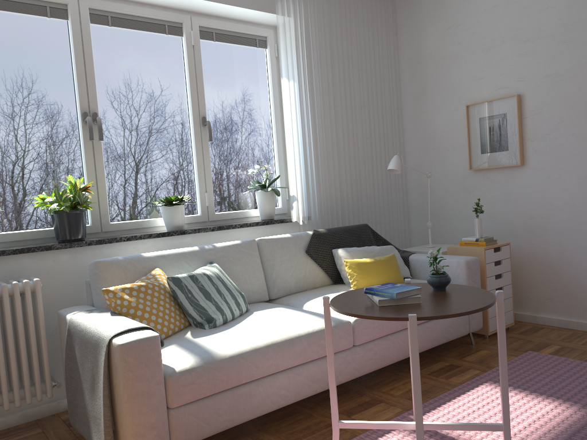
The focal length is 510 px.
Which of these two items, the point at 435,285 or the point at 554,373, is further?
the point at 554,373

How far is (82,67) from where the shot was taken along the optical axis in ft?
10.2

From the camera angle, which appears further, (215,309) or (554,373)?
(554,373)

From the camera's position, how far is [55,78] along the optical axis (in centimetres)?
306

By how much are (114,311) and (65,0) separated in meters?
1.96

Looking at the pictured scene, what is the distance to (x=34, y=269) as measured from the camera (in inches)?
109

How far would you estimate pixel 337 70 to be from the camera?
4.02 metres

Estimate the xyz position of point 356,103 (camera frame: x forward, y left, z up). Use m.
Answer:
(4.19, -0.52, 1.03)

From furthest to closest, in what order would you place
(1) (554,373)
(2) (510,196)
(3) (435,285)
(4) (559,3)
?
(2) (510,196)
(4) (559,3)
(1) (554,373)
(3) (435,285)

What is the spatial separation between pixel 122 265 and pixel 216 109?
5.00ft

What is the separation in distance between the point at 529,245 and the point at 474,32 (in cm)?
172

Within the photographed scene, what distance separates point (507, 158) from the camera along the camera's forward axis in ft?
12.7

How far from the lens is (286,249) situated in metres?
3.37

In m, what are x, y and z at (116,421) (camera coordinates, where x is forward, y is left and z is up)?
(2.02, 0.70, -0.77)

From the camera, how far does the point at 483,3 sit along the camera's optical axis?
3927mm

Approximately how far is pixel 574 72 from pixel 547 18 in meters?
0.44

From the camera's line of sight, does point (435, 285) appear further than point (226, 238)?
No

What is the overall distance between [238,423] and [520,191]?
2783 millimetres

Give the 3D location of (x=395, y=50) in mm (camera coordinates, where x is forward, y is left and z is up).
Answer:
(4584, -923, 1608)

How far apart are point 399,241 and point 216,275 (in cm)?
218

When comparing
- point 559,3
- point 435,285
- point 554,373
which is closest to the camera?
point 435,285

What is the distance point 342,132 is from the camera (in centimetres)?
406

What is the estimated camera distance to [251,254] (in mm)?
3204
